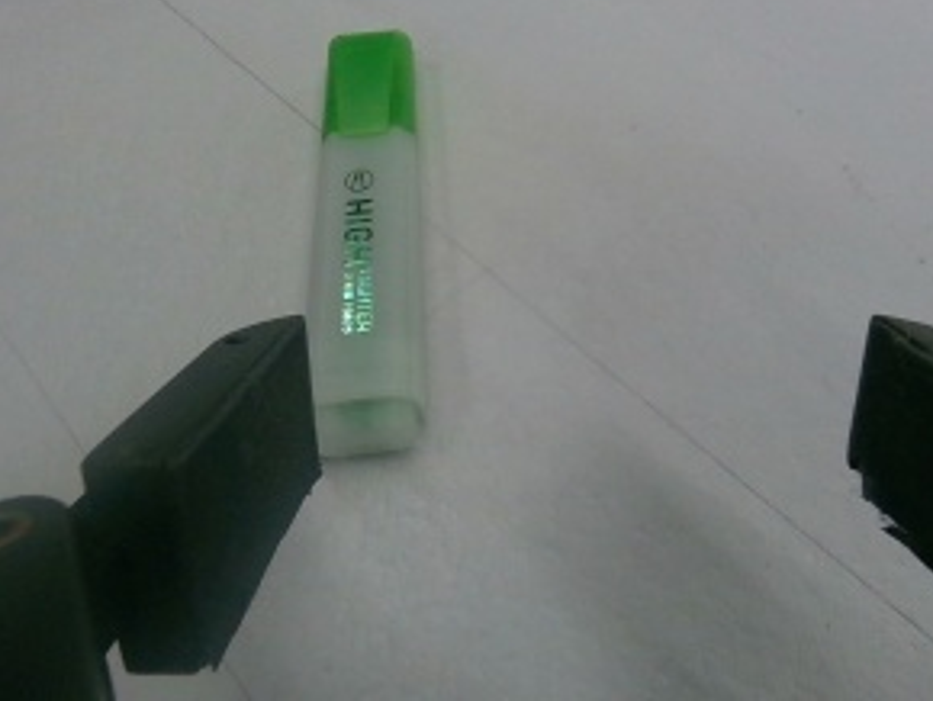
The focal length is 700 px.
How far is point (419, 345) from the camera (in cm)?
15.0
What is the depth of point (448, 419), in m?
0.151
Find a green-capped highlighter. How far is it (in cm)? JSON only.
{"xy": [368, 245], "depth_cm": 15.6}
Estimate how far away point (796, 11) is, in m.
0.217
